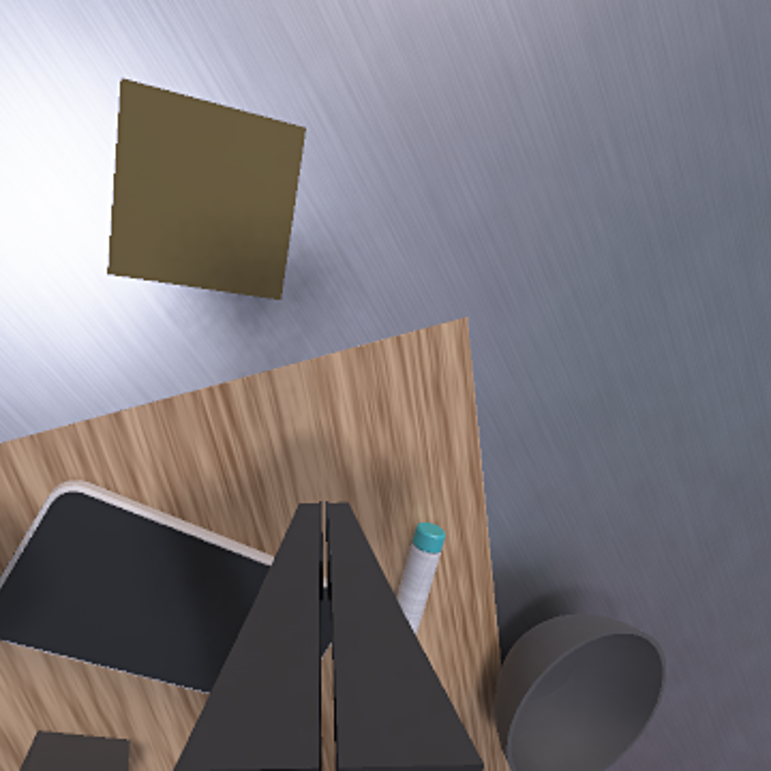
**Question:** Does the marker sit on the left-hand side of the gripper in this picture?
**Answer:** no

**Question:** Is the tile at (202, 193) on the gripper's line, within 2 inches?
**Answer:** no

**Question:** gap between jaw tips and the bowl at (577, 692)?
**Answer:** 11.7 inches

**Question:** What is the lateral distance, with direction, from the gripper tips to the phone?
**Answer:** left by 3.4 inches

